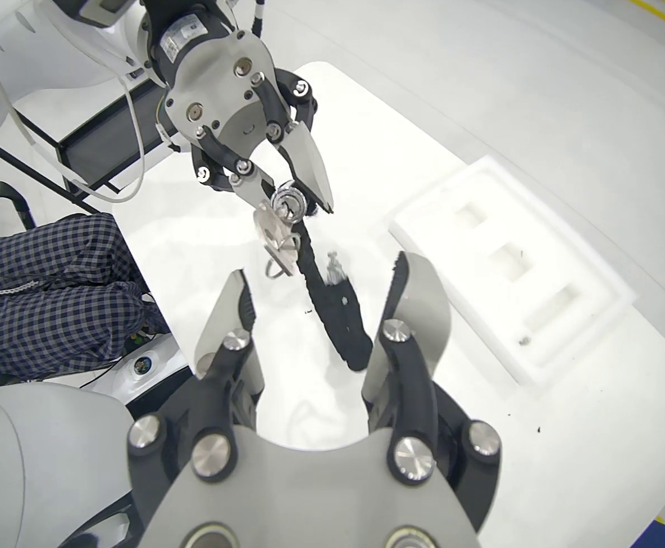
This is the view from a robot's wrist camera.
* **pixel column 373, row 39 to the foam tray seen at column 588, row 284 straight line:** 183.8 centimeters
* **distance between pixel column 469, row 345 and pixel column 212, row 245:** 46.5 centimeters
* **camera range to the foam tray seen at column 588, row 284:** 37.3 centimeters
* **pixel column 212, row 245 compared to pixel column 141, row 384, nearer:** pixel column 212, row 245
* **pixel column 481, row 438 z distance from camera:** 6.7 centimeters
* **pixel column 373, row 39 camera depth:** 153.3 centimeters
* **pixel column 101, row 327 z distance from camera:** 56.1 centimeters
